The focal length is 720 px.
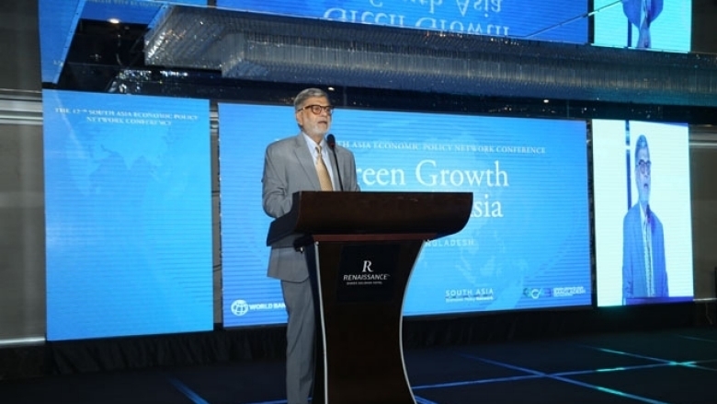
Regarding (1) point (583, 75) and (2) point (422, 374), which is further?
(1) point (583, 75)

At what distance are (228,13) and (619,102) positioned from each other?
368 centimetres

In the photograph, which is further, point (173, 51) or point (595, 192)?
point (595, 192)

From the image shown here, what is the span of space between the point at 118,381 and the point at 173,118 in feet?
5.70

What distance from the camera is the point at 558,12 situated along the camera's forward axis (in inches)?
224

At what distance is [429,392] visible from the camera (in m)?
3.71

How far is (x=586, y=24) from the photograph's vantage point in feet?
18.6

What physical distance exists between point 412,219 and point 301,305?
56cm

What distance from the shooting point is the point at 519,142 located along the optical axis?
576 cm

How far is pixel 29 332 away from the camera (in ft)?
15.2

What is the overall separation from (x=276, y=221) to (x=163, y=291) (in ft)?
8.64

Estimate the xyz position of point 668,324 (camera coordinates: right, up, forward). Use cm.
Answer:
(271, -107, 626)

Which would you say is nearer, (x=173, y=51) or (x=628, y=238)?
(x=173, y=51)

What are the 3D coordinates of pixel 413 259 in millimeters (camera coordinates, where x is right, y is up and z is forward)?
(188, -199, 2459)

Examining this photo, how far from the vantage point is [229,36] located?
14.5ft

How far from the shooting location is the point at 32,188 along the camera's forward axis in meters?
4.69

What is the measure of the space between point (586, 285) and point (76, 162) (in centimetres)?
404

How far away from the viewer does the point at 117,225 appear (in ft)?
15.3

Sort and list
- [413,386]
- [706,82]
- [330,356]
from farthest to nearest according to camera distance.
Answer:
1. [706,82]
2. [413,386]
3. [330,356]

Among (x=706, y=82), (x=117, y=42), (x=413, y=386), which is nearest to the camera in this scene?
(x=413, y=386)

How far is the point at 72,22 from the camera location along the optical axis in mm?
4223

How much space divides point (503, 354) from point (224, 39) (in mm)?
2834

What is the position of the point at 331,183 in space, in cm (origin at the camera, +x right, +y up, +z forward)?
(-10, 7, 261)
